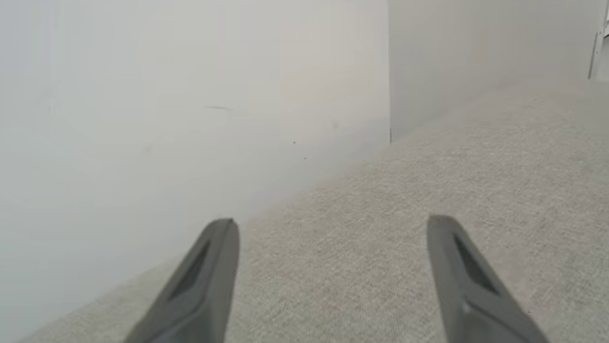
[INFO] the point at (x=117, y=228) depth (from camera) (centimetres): 40.8
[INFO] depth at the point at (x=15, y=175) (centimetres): 34.7
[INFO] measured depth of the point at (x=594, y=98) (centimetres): 40.0
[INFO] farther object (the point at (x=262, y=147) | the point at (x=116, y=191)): point at (x=262, y=147)
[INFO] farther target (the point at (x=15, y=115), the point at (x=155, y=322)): point at (x=15, y=115)
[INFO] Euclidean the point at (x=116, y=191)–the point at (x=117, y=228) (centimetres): 3.2
